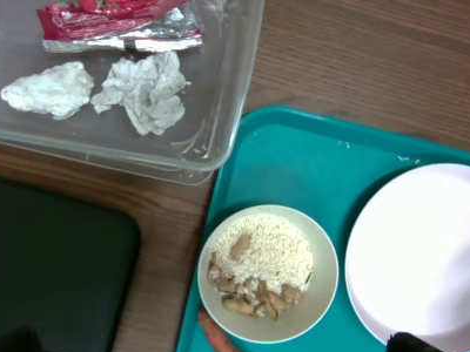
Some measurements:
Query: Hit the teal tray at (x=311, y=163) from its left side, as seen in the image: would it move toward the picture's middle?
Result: no
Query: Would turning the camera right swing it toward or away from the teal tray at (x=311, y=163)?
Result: toward
